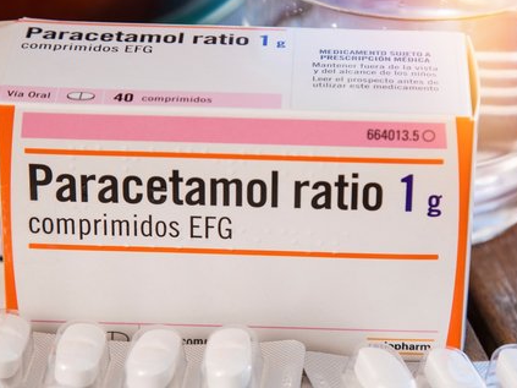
> Length of the pink label band at (235, 131) (longest side)?
10.0 cm end to end.
> How long is the orange border stripe at (237, 156), measured along its longest visible side?
Looks like 9.9 cm.
> distance camera the pink label band at (235, 131)
41.3 cm, roughly.
> If I'm looking through this camera, how far away is the orange border stripe at (237, 156)?
It's roughly 41.4 cm from the lens.
